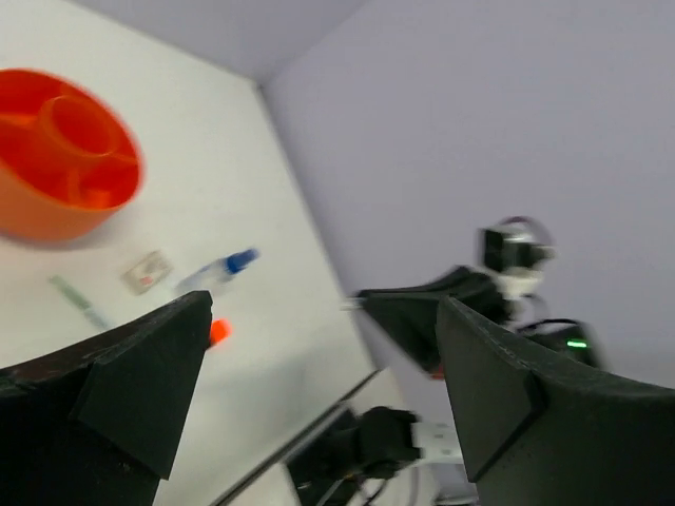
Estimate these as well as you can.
[INFO] the blue-capped bottle depth along approach from fingertips: 214 mm
[INFO] L/R offset from the fingertips to the blue-capped bottle: 142 mm left
